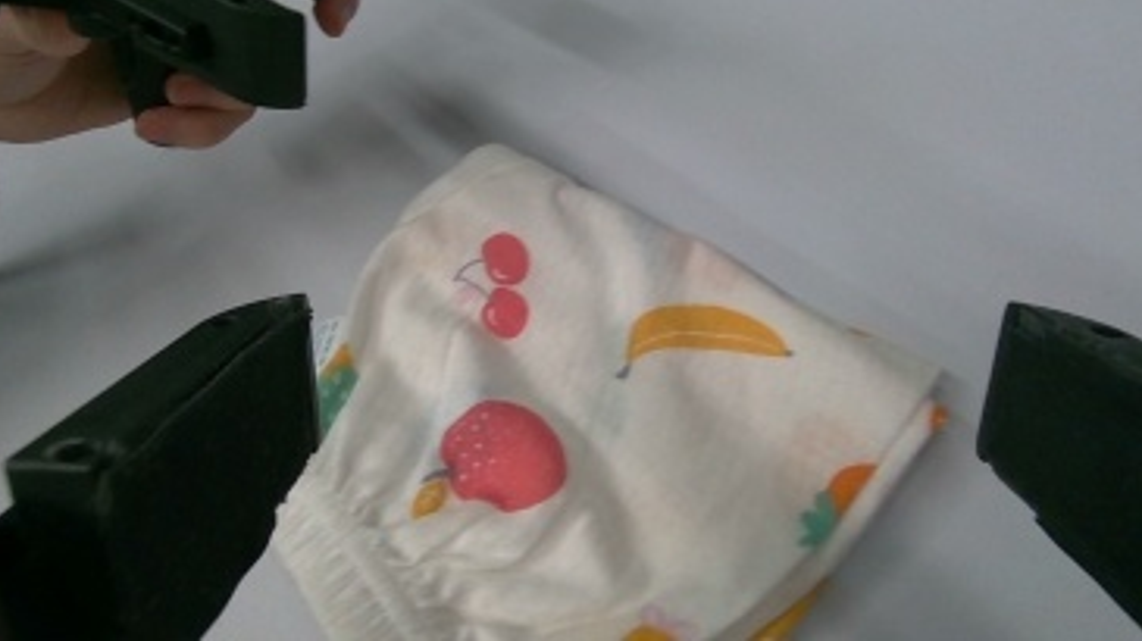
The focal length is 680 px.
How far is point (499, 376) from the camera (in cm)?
18.5
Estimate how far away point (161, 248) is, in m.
0.31
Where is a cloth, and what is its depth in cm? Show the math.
Pixel: (605, 420)
Edge pixels: (329, 340), (814, 600)
Size in pixels = sqrt((814 - 329)^2 + (600 - 340)^2) = 550 px
True size ≈ 14.3 cm
Depth = focal length * true size / size in pixels = 680 * 14.3 / 550 = 17.7 cm
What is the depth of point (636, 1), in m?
0.29
